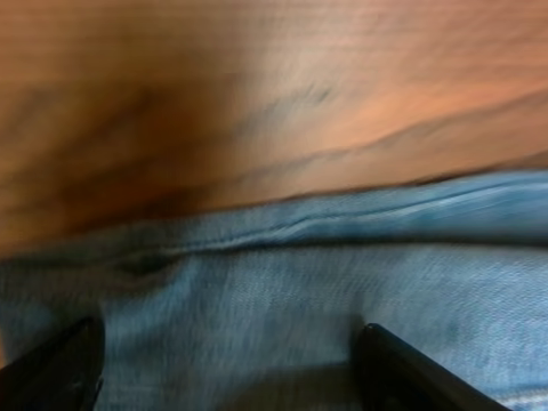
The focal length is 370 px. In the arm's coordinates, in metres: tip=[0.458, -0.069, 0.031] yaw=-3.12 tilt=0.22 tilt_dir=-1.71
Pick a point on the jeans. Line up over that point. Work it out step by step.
Jeans: at (233, 295)
Going straight down, the gripper lands at: (227, 287)
Offset right in the image ~ 0.002 m
Offset up in the image ~ -0.002 m
Image right, in the arm's axes = (cos(yaw), sin(yaw)) = (cos(-3.12), sin(-3.12)) = (-1.000, -0.022)
Image up, in the arm's axes = (-sin(yaw), cos(yaw)) = (0.022, -1.000)
Move = offset right * image right + offset up * image up = 0.002 * (-1.000, -0.022) + (-0.002) * (0.022, -1.000) = (-0.002, 0.002) m
Target = tip + move = (0.458, -0.069) + (-0.002, 0.002) = (0.456, -0.067) m
Distance to move = sqrt((-0.002)**2 + 0.002**2) = 0.003 m
Already lined up (within 0.02 m)? 0.003 < 0.02, so yes
